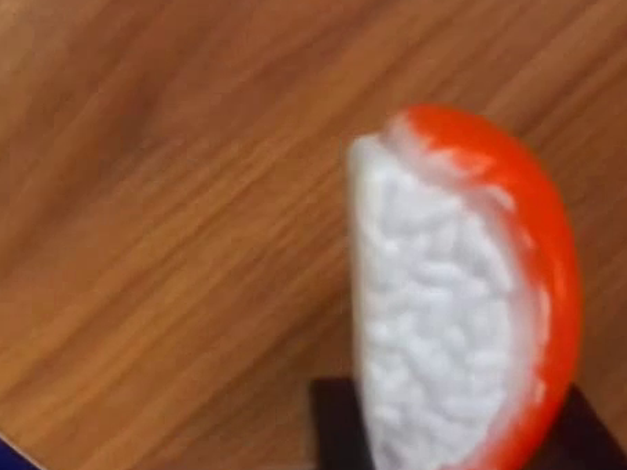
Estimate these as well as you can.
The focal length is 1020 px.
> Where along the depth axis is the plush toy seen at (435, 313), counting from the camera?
It's roughly 14.1 cm from the lens.
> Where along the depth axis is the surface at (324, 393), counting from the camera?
It's roughly 15.7 cm from the lens.
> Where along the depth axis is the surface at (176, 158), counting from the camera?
It's roughly 22.1 cm from the lens.
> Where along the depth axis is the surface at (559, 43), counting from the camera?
It's roughly 22.2 cm from the lens.
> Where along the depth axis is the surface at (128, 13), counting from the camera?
It's roughly 21.1 cm from the lens.
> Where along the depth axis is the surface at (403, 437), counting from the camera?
It's roughly 14.7 cm from the lens.
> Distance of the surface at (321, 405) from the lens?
It's about 15.1 cm away.
